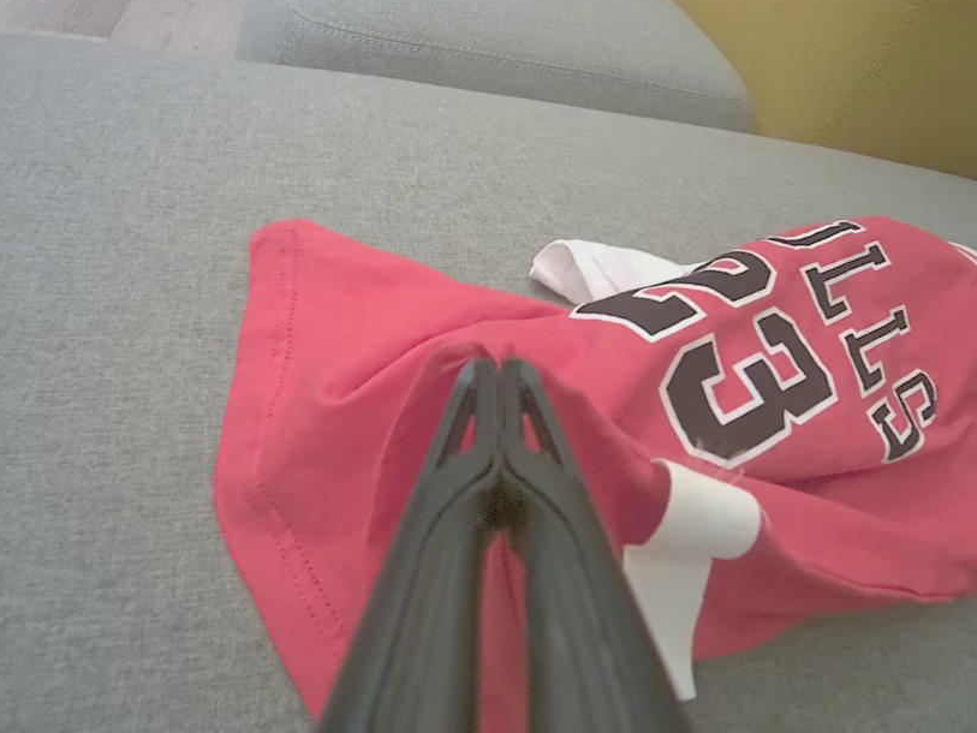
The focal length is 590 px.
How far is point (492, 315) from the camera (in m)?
0.218
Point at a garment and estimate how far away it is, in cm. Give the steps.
Location: (835, 428)
Edges: (723, 254), (731, 651)
Apparent span = sqrt((731 - 723)^2 + (651 - 254)^2) = 397 px
Real span ≈ 13.8 cm
Distance = focal length * real span / apparent span = 590 * 13.8 / 397 = 20.5 cm
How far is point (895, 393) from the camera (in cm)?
24.3
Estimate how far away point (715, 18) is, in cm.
80.8
